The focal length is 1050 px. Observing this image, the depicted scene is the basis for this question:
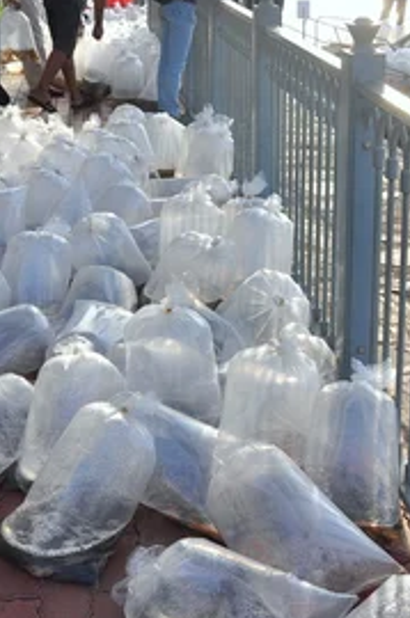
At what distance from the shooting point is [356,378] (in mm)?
3120

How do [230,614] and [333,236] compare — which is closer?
[230,614]

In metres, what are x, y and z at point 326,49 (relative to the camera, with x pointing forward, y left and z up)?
(4.16, -0.49, 1.05)

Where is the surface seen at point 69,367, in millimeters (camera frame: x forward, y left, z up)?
(3311, 409, -172)

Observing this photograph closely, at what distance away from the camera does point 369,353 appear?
12.0 ft

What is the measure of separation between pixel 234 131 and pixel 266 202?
6.27 ft

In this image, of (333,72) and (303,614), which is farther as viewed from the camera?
(333,72)

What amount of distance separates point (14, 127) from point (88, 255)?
5.95 ft

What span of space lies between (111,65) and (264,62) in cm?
468

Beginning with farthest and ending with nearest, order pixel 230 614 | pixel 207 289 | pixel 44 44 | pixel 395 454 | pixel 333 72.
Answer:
pixel 44 44
pixel 207 289
pixel 333 72
pixel 395 454
pixel 230 614

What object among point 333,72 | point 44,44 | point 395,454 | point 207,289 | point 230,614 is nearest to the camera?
point 230,614

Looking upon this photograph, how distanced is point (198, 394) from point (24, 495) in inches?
24.3

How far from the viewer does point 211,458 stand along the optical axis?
3176 mm

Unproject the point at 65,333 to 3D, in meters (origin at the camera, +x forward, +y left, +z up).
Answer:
(3.86, 0.50, -0.08)

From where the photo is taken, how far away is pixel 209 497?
9.78 ft

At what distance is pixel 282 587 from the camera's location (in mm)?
2579

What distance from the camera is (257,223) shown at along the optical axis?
446cm

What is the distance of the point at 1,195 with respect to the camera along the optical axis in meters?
4.94

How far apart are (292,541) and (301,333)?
2.91 feet

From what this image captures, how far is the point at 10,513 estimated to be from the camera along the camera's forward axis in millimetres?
3217

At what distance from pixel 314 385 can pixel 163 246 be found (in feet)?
5.65

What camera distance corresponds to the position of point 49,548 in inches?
117
